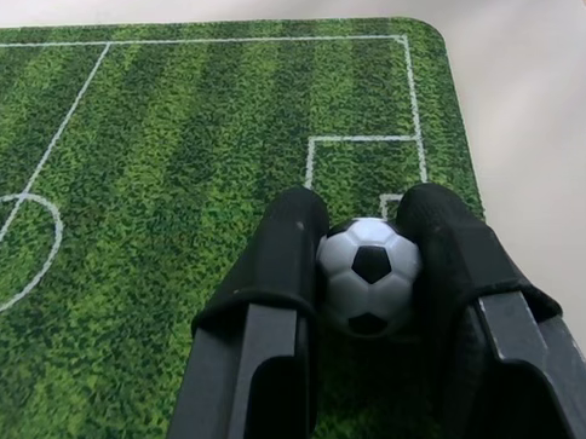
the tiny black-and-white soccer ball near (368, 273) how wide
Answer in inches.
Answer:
Best guess: 0.6 in.
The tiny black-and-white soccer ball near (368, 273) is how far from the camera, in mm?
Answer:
Roughly 77 mm.
